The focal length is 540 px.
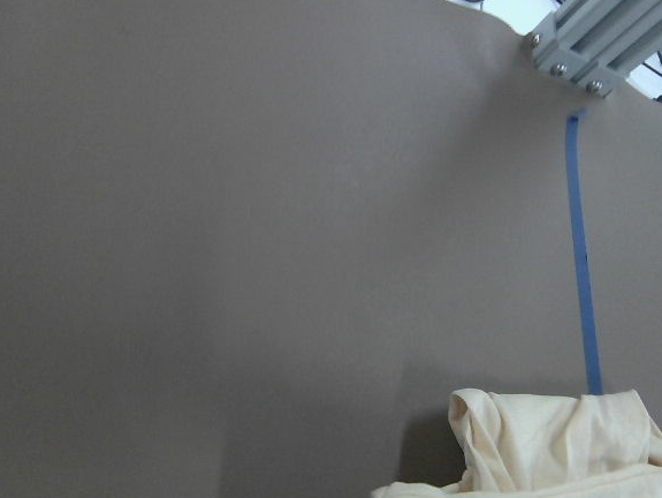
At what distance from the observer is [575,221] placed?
33.2 cm

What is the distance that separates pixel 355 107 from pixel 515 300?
0.139m

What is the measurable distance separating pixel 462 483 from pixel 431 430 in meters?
0.025

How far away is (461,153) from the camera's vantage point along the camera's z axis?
31.9cm

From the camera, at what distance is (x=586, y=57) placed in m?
0.344

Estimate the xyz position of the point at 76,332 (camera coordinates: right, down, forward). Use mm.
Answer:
(-96, 32, 206)

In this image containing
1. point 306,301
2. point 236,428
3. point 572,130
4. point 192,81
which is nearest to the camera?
point 236,428

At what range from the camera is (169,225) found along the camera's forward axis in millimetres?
236

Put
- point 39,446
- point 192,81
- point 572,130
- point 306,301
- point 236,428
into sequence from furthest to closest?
point 572,130
point 192,81
point 306,301
point 236,428
point 39,446

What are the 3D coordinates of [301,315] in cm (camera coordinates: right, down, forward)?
(-1.3, 3.0, 24.1)

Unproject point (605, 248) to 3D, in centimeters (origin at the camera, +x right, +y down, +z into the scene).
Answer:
(17.3, 0.0, 33.3)

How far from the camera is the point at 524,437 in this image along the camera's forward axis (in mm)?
237

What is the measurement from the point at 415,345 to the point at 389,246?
0.052m

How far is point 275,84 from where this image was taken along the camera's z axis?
288 millimetres

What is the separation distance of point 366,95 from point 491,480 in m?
0.211

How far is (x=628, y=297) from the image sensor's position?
323 millimetres

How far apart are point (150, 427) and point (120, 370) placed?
0.024 meters

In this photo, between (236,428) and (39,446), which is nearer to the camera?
(39,446)

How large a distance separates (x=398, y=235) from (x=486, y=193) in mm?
72

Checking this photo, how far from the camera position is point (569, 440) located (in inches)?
9.42

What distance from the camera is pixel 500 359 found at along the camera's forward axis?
0.888 ft

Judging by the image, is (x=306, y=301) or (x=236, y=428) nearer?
(x=236, y=428)
